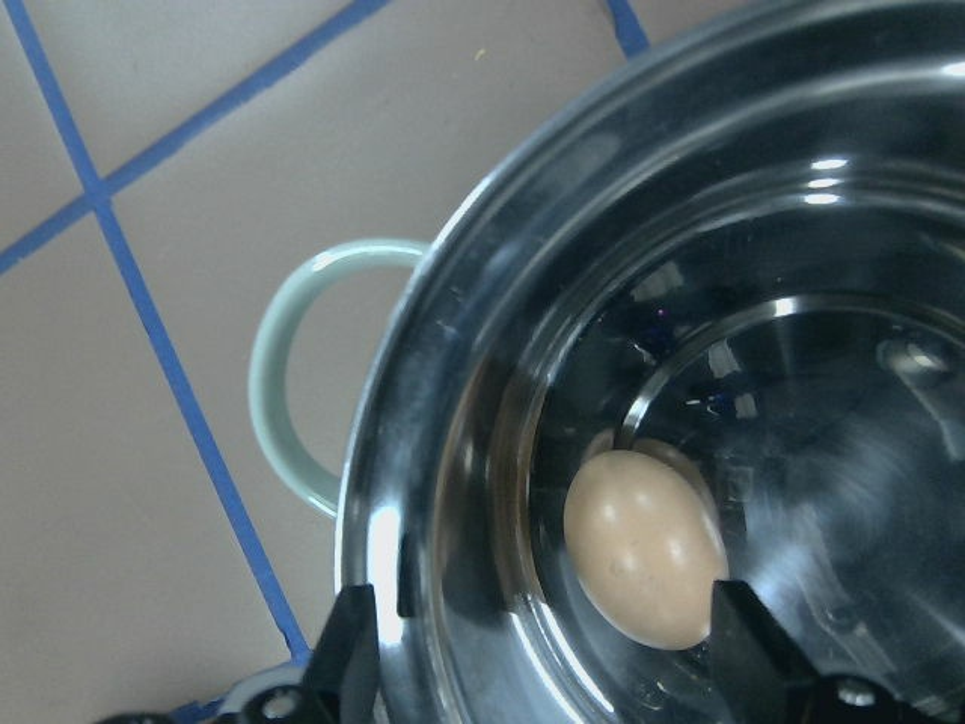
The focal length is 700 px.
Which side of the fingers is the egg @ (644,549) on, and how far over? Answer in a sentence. It's 3.5 centimeters to the right.
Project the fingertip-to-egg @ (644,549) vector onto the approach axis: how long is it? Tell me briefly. 4.9 centimeters from the fingertips.
